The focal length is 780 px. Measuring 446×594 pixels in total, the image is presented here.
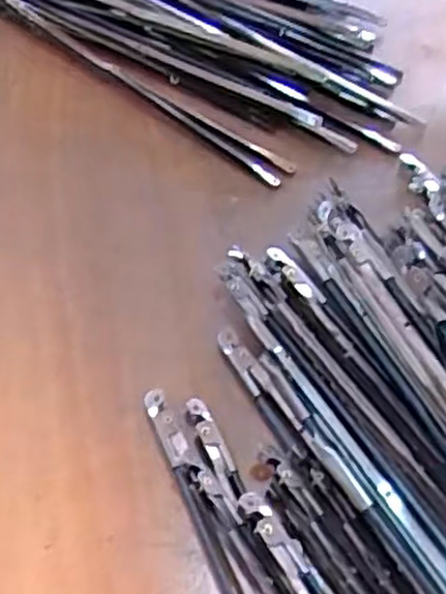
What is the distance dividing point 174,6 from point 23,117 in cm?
9.3

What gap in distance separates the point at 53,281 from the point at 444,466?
15.2 centimetres

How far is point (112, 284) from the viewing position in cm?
28.9

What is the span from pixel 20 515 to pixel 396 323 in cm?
13.3

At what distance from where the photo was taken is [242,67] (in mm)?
353

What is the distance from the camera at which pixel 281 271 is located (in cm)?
27.1

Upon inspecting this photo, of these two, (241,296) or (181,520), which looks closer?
(181,520)

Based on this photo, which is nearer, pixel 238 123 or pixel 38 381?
pixel 38 381

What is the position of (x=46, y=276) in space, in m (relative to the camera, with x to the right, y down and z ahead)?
(-0.065, -0.007, 0.289)

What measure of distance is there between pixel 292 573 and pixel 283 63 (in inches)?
9.08

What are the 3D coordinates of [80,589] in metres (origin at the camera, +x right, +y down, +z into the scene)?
(-0.040, 0.082, 0.219)

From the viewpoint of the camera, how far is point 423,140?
1.145ft

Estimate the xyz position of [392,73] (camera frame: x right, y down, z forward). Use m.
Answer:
(0.080, -0.105, 0.367)

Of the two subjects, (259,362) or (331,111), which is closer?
(259,362)

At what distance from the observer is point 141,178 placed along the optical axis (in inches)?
12.51

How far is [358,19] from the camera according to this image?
1.279 ft

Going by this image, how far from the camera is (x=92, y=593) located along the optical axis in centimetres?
21.8

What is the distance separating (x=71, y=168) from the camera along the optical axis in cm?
32.1

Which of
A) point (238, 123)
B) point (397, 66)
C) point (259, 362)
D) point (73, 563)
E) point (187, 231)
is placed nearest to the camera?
point (73, 563)

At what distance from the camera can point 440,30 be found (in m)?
0.395

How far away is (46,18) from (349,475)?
0.262m

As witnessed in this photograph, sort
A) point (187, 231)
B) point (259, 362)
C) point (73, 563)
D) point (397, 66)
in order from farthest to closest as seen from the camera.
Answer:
point (397, 66)
point (187, 231)
point (259, 362)
point (73, 563)

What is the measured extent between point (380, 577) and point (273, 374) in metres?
0.072
